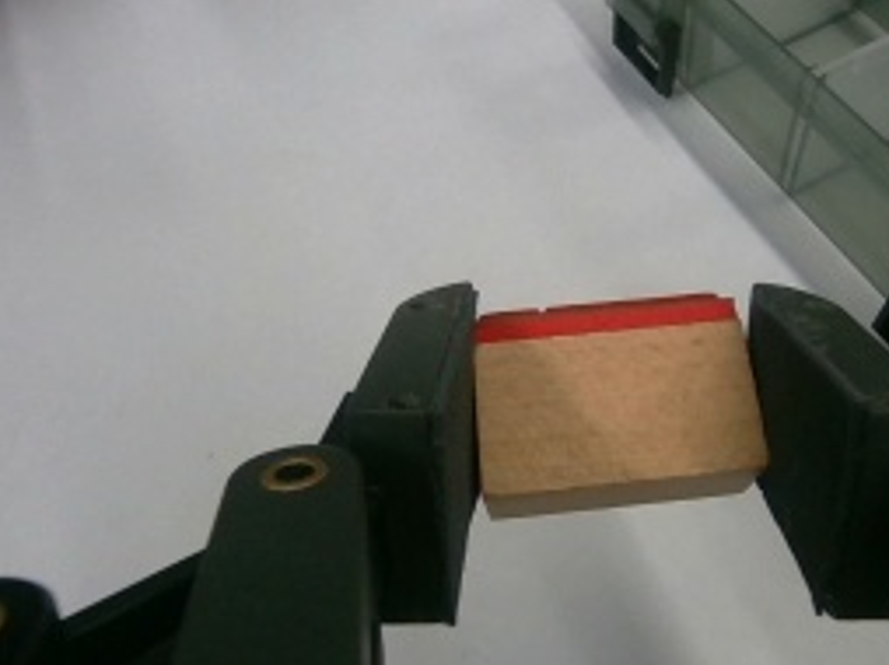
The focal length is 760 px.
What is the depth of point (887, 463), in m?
0.073
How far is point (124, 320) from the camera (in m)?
0.203
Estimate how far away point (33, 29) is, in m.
0.262
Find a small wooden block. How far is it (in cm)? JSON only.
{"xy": [617, 414], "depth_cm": 9.4}
